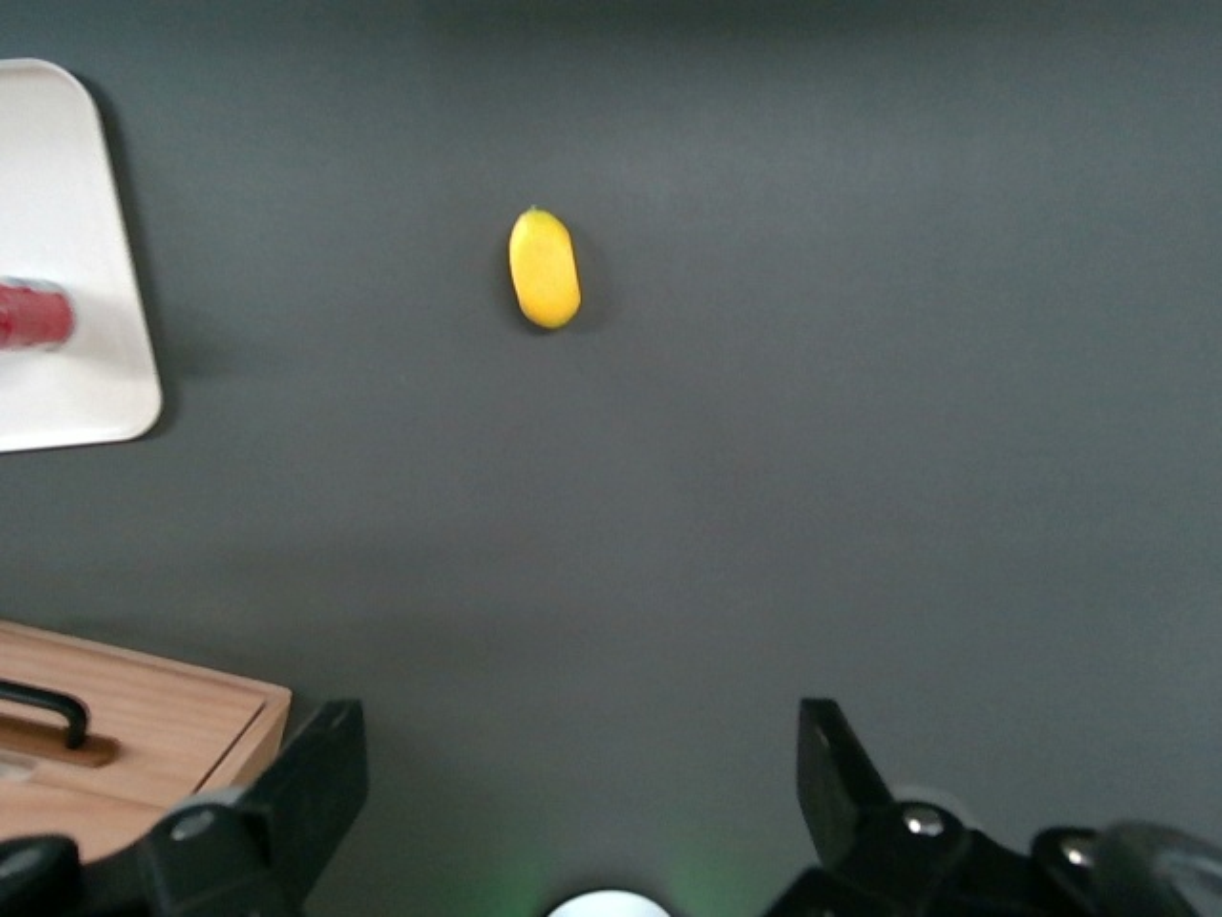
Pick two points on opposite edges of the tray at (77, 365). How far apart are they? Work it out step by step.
Real span ≈ 25.5 cm
Edge pixels: (82, 85), (82, 444)
Span in the image = 444 − 85 = 359 px
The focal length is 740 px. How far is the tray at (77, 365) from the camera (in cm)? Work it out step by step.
Depth = focal length × real span ÷ span in the image = 740 × 25.5 ÷ 359 = 52.6 cm
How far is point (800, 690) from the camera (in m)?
0.644
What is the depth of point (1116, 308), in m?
0.600
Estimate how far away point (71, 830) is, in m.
0.412
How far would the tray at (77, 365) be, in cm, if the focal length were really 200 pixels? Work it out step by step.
Depth = focal length × real span ÷ span in the image = 200 × 25.5 ÷ 359 = 14.2 cm
